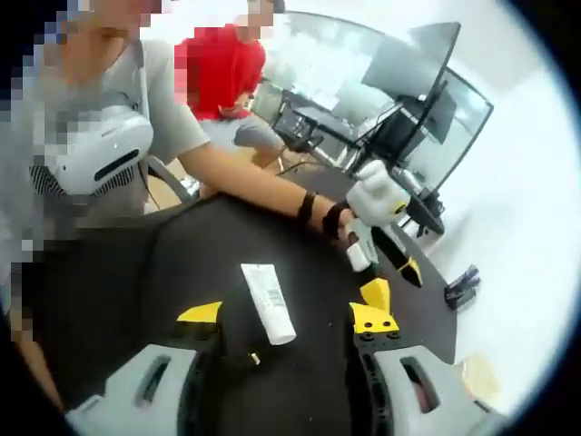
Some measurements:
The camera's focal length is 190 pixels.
Measure the tube @ x=270, y=302 to pixel x=288, y=67, straight line. Use m. About 3.50 m.
depth of pixel x=334, y=136
Use m. About 0.61 m.
Order the tube @ x=270, y=302 and pixel x=305, y=78 by distance to the camera: which is closest? The tube @ x=270, y=302.
Give the depth of pixel x=310, y=141 relative to the camera. Use m. About 1.81 m.
What depth would a depth sensor at the camera report for pixel x=323, y=235, in m? About 0.36 m.
